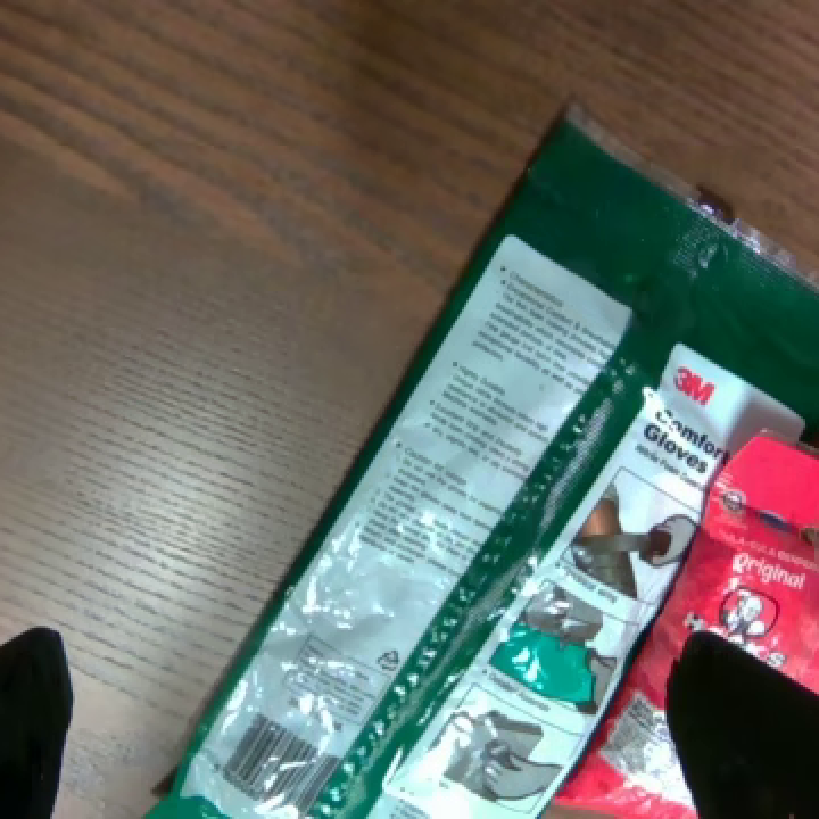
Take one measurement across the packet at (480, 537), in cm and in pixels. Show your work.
Actual size: about 11.9 cm
Edge pixels: (359, 460), (635, 636)
Size in the image = sqrt((635 - 359)^2 + (636 - 460)^2) = 327 px
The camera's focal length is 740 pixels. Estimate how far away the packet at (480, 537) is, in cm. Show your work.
Depth = focal length * actual size / size in the image = 740 * 11.9 / 327 = 26.9 cm
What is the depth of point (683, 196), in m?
0.250
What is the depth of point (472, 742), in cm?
27.4
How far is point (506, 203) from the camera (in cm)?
24.9
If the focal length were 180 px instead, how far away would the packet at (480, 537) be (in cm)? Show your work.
Depth = focal length * actual size / size in the image = 180 * 11.9 / 327 = 6.6 cm
